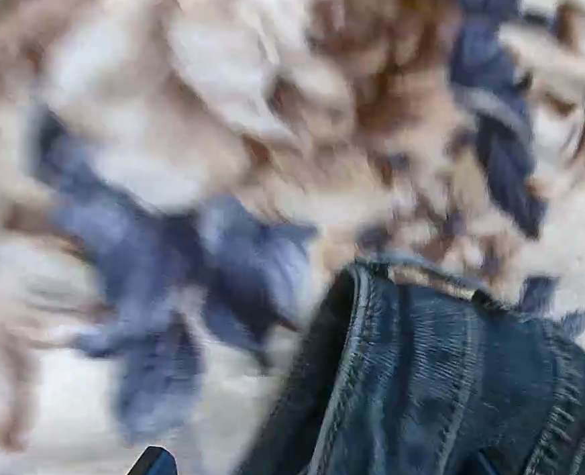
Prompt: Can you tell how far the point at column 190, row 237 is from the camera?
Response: 0.161 m.

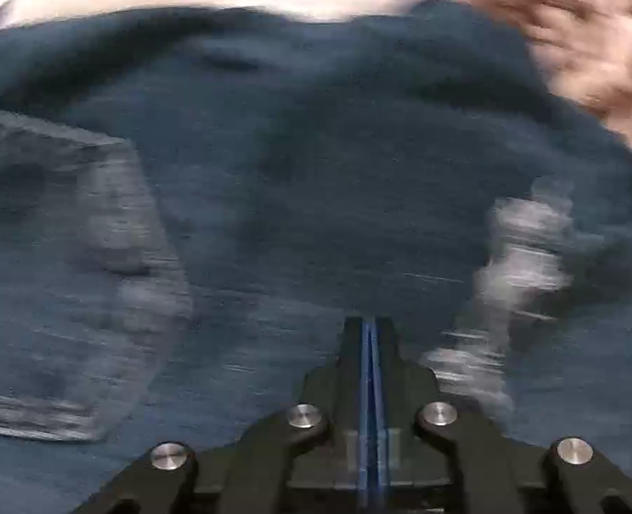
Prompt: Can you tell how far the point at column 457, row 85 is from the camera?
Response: 0.136 m.

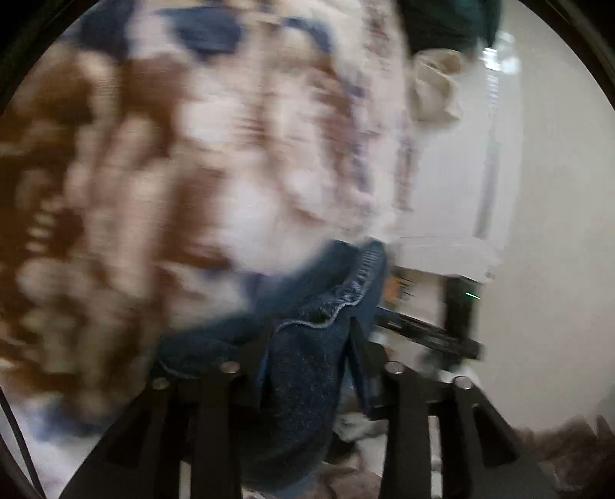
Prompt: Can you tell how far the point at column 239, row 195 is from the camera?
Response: 0.107 m.

